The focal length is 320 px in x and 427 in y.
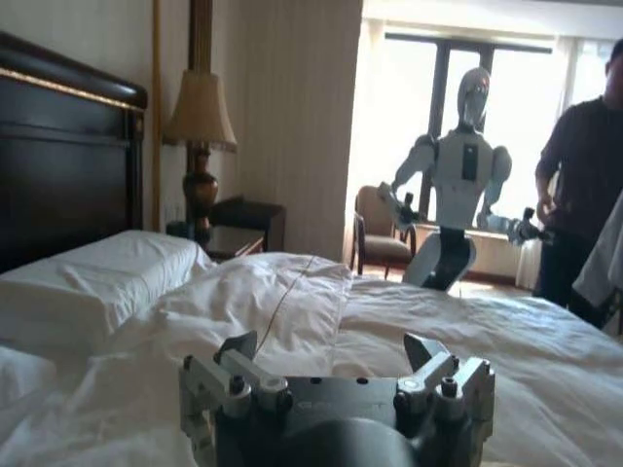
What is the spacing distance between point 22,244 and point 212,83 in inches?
43.38

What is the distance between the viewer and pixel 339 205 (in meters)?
3.35

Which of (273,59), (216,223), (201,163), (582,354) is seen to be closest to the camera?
(582,354)

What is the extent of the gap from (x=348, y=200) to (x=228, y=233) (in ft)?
5.48

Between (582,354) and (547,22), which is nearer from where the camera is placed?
(582,354)

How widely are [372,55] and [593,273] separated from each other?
11.026ft

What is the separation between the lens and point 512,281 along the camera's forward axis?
13.604ft

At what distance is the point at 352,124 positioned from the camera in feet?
10.79

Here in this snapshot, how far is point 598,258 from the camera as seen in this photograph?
140.7 centimetres

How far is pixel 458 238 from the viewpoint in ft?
5.62

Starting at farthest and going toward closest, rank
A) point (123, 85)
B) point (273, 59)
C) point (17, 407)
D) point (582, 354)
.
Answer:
point (273, 59)
point (123, 85)
point (582, 354)
point (17, 407)

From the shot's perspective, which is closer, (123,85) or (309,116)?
(123,85)

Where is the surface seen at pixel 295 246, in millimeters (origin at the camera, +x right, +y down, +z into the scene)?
(-216, 77, 3367)

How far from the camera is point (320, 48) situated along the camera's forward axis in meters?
3.22

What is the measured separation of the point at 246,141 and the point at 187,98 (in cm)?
149.4

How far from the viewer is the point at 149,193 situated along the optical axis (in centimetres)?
178.0

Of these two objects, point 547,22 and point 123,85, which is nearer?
point 123,85

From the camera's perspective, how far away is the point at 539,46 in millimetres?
4062

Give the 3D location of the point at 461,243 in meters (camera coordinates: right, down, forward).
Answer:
(0.797, 0.028, 1.722)

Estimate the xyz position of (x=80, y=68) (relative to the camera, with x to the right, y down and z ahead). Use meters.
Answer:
(-0.910, -0.488, 1.215)

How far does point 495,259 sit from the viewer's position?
4.16 meters

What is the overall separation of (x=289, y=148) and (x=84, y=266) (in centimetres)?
246.9

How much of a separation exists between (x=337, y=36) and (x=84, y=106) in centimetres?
252.0
